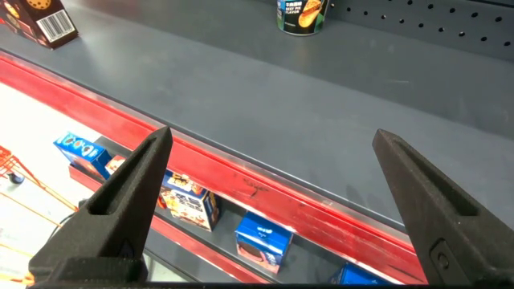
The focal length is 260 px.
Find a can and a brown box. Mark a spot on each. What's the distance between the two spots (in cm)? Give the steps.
Can: pixel (300, 13), depth ≈ 37.5 cm
Brown box: pixel (36, 18), depth ≈ 33.2 cm
Offset in the image plane ≈ 34.7 cm
Depth offset = 37.5 − 33.2 = 4.3 cm
Total distance = √(offset in the image plane² + depth offset²) = √(34.7² + 4.3²) = 35.0 cm
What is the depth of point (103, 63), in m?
0.351
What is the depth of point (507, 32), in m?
0.343
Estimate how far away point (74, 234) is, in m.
0.069
